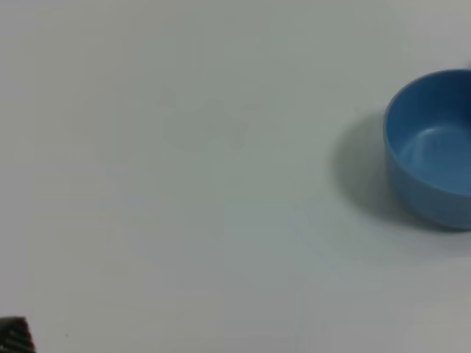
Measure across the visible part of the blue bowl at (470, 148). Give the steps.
Physical size ≈ 11.8 cm
Opposite edges: (470, 69), (470, 230)
Size in the image = 230 - 69 = 161 px
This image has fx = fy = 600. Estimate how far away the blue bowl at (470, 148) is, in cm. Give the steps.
Depth = focal length * physical size / size in the image = 600 * 11.8 / 161 = 44.0 cm
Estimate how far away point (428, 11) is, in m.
0.591
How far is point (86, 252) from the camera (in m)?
0.435
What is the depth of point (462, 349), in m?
0.372
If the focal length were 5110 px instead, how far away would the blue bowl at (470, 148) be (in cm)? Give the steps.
Depth = focal length * physical size / size in the image = 5110 * 11.8 / 161 = 374.5 cm
